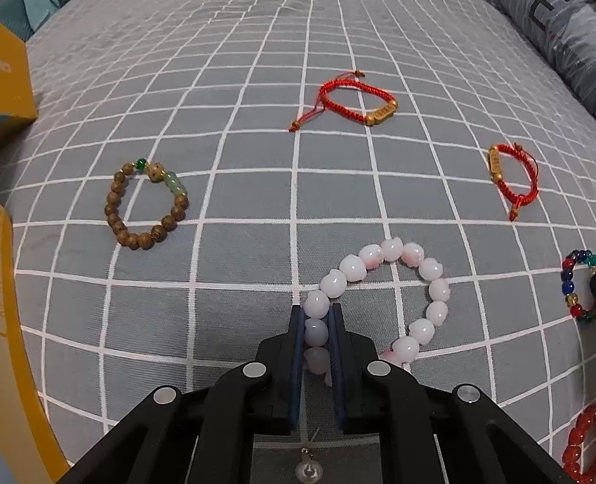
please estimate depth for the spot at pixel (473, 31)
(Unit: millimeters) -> approx. 411 mm
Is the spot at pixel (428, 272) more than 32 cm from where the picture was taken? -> no
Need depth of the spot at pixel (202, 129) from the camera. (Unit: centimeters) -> approx. 19.0 cm
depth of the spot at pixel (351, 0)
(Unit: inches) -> approx. 16.0 in
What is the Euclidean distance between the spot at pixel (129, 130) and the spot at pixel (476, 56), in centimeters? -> approx. 49.8 cm
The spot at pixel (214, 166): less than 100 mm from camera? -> no
